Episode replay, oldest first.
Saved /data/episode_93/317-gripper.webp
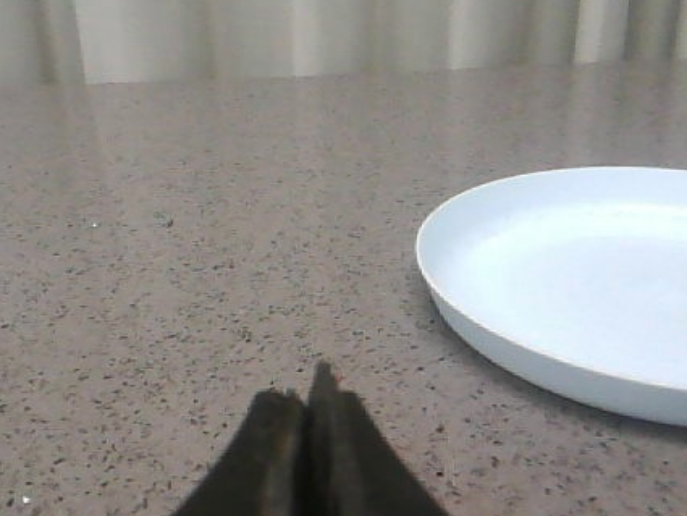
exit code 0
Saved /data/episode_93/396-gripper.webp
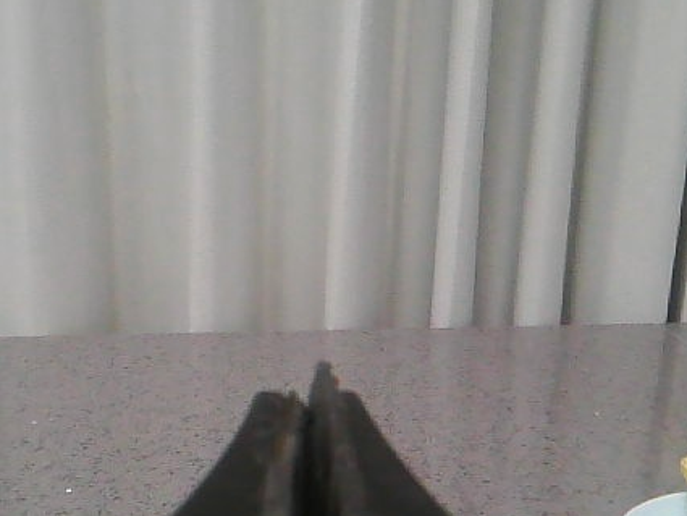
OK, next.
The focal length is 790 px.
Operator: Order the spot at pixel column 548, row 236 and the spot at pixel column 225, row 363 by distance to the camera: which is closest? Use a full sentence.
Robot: The spot at pixel column 225, row 363 is the nearer one.
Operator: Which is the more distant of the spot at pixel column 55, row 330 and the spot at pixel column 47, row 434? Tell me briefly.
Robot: The spot at pixel column 55, row 330.
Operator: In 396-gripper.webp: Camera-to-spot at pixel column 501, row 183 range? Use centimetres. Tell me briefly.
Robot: It's 79.0 centimetres away.
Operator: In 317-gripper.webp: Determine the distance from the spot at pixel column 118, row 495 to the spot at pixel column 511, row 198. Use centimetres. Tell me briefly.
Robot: ~22.9 centimetres
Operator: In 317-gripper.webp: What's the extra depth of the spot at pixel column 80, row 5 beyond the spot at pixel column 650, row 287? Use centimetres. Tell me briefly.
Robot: Roughly 34.5 centimetres.
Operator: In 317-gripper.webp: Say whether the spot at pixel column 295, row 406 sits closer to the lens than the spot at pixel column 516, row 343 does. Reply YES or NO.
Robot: YES.
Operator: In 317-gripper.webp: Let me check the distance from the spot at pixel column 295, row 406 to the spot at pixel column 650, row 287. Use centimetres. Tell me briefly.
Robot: ~24.4 centimetres
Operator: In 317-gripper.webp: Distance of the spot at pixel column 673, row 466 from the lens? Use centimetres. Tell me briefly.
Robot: 22.5 centimetres or so.
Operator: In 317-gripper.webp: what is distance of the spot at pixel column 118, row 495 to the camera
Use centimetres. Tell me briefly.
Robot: Roughly 21.6 centimetres.
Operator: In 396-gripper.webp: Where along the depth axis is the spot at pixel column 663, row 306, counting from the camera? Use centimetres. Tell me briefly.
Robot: Maybe 83.7 centimetres.
